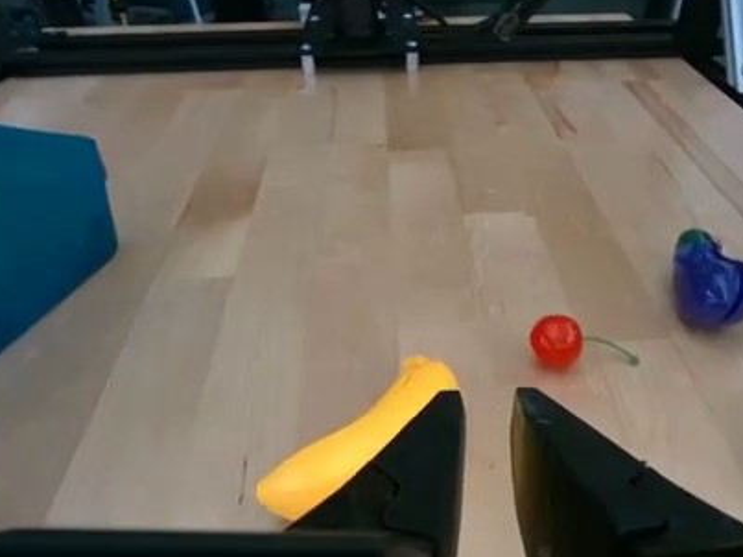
| d(the red cherry @ column 559, row 342, the curved yellow plastic banana @ column 321, row 469) | 5 inches. |
| width of the red cherry @ column 559, row 342 | 1 inch. |
| lens-to-red cherry @ column 559, row 342 distance | 11 inches. |
| camera range to the curved yellow plastic banana @ column 321, row 469 | 8 inches. |
